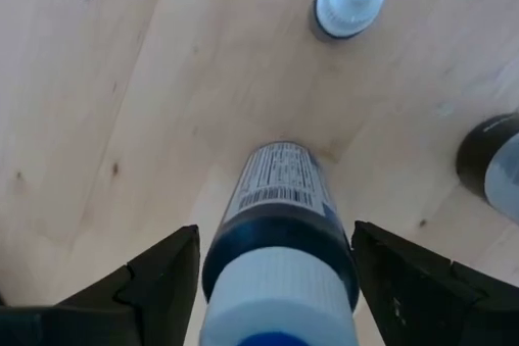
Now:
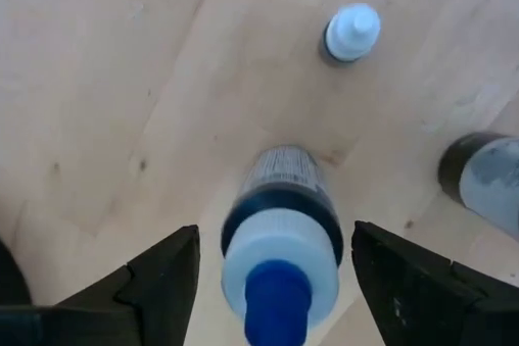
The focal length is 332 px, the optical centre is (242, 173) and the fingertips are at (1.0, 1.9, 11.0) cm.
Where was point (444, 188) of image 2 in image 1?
[464, 181]
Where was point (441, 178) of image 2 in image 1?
[461, 168]
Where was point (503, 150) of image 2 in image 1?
out of view
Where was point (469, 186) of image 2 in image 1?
[497, 184]
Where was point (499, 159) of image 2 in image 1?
out of view
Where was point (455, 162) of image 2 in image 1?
[478, 154]
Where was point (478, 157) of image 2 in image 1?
[509, 149]
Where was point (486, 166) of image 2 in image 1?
out of view
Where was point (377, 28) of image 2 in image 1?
out of view
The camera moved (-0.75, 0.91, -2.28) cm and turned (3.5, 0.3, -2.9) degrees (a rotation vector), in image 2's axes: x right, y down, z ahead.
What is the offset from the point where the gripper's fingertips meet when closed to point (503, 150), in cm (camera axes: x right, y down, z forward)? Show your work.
In image 1: out of view, so can't triangulate
Estimated depth ≈ 11.9 cm
Right of the camera = (x − centre x) × depth ÷ focal length = (503 − 242) × 11.9 ÷ 332 = 9.4 cm
Down from the camera = (y − centre y) × depth ÷ focal length = (150 − 173) × 11.9 ÷ 332 = -0.8 cm
Offset = (right, down, depth) − fingertips = (9.4, -0.8, 11.9) − (1.0, 1.9, 11.0) = (8.4, -2.7, 0.9) cm
If I closed now, would that point be between the fingertips? no
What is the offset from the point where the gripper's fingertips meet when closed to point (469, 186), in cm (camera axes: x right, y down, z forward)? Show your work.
In image 1: (497, 184)
Lens distortion: small
Without the rotation = (497, 184) rotated by (-3.5, -0.3, 2.9) degrees = (494, 217)
Parallax in y = 217 − 186 = 31 px
Pixels from centre = 217 − 173 = 44 px
Depth = (focal length × move down − pixels from centre × move ahead) ÷ parallax = (332 × 0.91 − 44 × (-2.28)) ÷ 31 = (302.12 − (-100.32)) ÷ 31 = 402.44 ÷ 31 = 13.0 cm
Right of the camera = (x − centre x) × depth ÷ focal length = (469 − 242) × 13.0 ÷ 332 = 8.9 cm
Down from the camera = (y − centre y) × depth ÷ focal length = (186 − 173) × 13.0 ÷ 332 = 0.5 cm
Offset = (right, down, depth) − fingertips = (8.9, 0.5, 13.0) − (1.0, 1.9, 11.0) = (7.9, -1.4, 2.0) cm
If I closed now, would that point be between the fingertips? no
